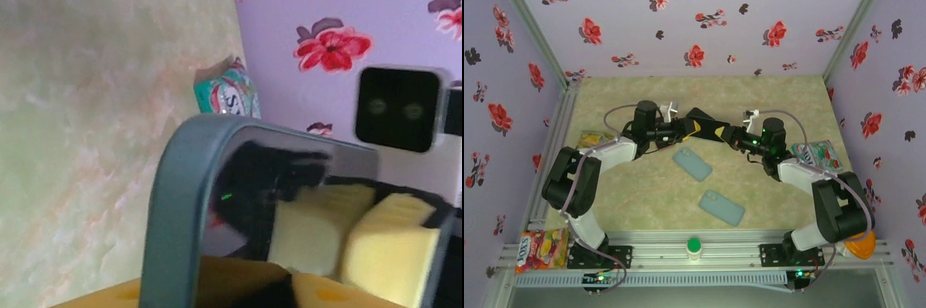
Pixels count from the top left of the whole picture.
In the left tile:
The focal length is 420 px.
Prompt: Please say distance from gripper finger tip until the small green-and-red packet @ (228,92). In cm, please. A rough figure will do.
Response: 42 cm

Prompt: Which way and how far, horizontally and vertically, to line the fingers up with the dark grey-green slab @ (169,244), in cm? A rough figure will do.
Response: 1 cm to the left, then 3 cm up

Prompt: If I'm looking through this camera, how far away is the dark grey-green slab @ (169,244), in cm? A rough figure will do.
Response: 5 cm

